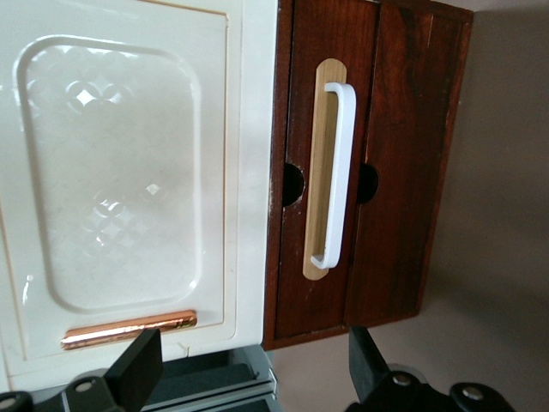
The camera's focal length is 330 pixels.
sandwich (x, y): can't see any sandwich
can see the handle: yes
